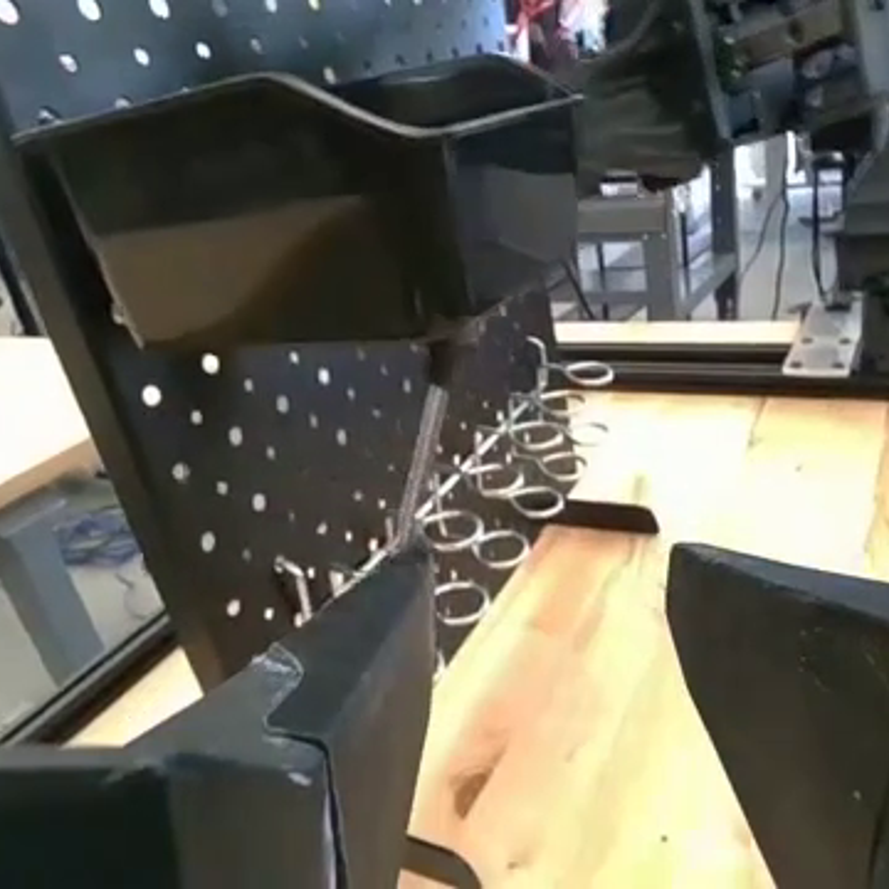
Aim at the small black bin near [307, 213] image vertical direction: up
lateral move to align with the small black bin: 4.4 centimetres left
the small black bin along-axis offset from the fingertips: 6.2 centimetres
